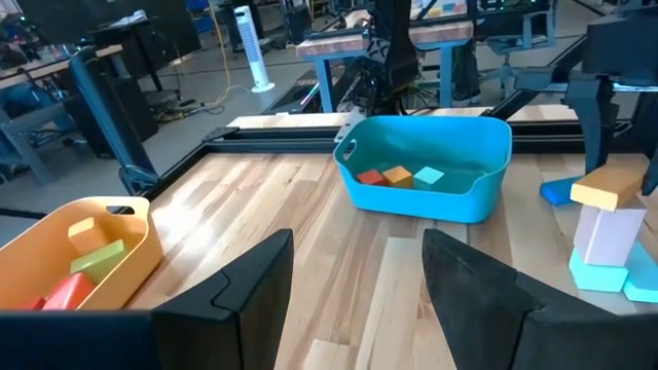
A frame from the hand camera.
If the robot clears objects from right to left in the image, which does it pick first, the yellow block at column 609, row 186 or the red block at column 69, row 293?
The yellow block
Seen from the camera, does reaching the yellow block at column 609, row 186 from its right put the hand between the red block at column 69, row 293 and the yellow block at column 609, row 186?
No
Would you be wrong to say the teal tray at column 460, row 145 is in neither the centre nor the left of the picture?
No
